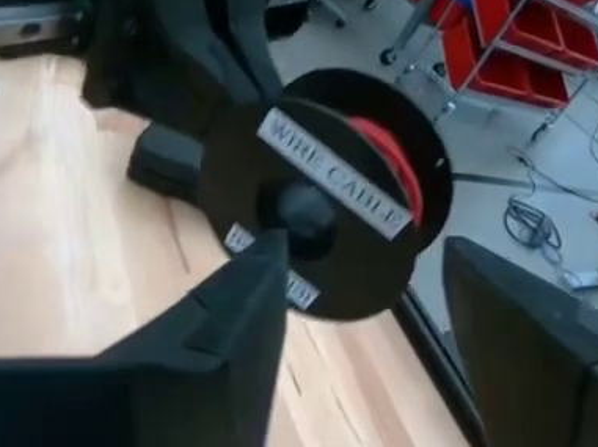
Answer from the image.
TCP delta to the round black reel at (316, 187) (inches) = 0.5 left / 0.2 up / 1.0 forward
